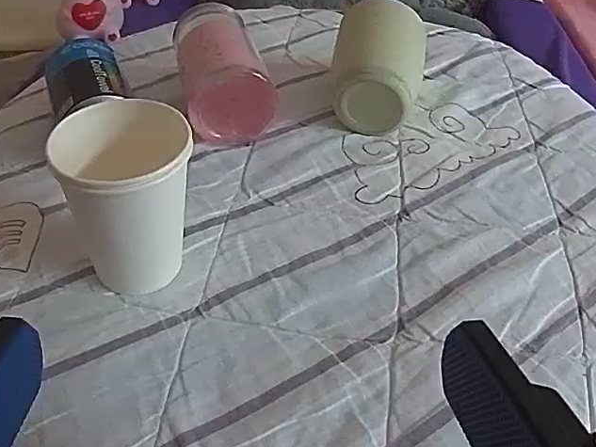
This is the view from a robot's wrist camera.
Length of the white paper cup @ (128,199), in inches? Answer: approximately 4.2 inches
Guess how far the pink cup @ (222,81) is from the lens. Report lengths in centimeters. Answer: approximately 41.7 centimeters
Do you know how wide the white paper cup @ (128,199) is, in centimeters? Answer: approximately 6.4 centimeters
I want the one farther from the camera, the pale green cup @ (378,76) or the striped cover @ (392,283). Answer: the pale green cup
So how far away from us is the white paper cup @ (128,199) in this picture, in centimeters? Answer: approximately 27.6 centimeters
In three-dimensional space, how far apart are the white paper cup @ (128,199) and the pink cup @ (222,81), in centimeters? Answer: approximately 16.6 centimeters
